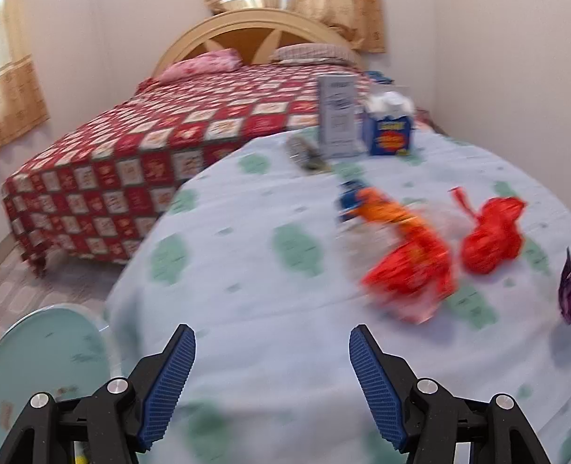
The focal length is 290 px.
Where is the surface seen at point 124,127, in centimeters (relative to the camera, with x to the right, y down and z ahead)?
(-56.0, -38.5, 86.4)

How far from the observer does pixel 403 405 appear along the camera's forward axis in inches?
2.54

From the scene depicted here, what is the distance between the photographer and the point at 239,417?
134 millimetres

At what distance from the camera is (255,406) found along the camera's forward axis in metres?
0.137

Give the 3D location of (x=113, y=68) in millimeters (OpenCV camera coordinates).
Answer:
(-1744, -1761, 2258)

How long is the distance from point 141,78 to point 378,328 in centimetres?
309.2

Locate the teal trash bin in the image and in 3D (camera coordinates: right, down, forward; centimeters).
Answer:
(37, 371), at (-30.4, 16.3, 22.4)

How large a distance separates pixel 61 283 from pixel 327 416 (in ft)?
4.893

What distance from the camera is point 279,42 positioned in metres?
2.080

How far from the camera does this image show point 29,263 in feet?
3.470

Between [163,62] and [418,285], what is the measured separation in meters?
2.888

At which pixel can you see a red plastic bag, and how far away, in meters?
[491,234], 0.214 meters

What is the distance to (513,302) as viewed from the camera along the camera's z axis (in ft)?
0.630

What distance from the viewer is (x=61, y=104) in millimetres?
1754

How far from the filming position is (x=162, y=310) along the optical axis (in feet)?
0.680

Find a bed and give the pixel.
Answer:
(158, 136)

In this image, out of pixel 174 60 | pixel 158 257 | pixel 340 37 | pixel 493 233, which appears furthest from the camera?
pixel 174 60

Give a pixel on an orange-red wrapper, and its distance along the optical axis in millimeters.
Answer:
[407, 258], 188 millimeters

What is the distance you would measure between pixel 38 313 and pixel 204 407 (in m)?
0.242

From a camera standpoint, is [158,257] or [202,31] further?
[202,31]

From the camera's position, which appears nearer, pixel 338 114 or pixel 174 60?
pixel 338 114
